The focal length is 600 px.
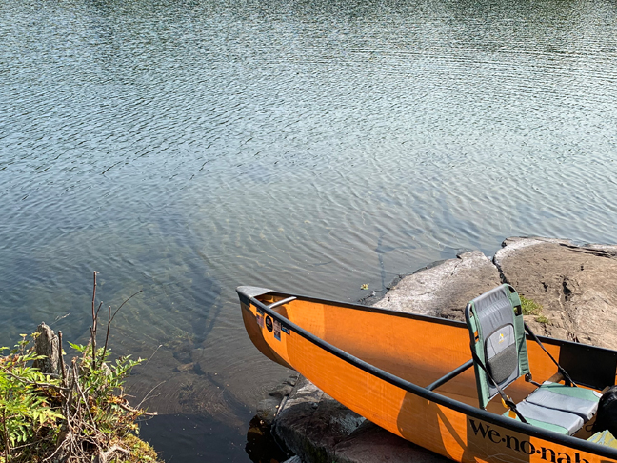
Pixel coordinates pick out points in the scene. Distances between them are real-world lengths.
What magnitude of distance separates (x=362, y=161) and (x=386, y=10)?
31.6m

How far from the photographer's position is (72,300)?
404 inches

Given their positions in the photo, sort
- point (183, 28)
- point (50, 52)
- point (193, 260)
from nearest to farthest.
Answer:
point (193, 260) → point (50, 52) → point (183, 28)

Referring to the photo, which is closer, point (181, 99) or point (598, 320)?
point (598, 320)

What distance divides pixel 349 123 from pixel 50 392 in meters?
15.2

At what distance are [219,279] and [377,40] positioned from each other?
80.9 ft

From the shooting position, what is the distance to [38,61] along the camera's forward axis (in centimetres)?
2660

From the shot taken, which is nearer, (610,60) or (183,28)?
(610,60)

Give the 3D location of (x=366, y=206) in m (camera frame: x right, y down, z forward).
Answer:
(1.31, -0.57, 13.51)

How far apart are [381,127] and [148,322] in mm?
11194

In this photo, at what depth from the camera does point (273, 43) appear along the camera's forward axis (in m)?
31.5

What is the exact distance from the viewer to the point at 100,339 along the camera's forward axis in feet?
31.0

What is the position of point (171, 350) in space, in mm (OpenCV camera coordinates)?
(-2029, 1766, 8983)

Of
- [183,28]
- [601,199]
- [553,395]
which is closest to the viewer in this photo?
[553,395]

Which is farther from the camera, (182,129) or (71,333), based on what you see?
(182,129)

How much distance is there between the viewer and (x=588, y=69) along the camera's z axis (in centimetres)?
2458

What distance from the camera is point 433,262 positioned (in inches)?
442

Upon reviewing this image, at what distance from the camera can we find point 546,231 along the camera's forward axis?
483 inches

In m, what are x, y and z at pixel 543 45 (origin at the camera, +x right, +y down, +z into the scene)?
(11.71, -9.28, 29.49)

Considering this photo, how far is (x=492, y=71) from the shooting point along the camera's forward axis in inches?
972

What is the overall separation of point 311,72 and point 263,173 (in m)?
11.1

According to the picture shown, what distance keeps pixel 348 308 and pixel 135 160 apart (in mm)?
10455

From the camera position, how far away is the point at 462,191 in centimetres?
1417
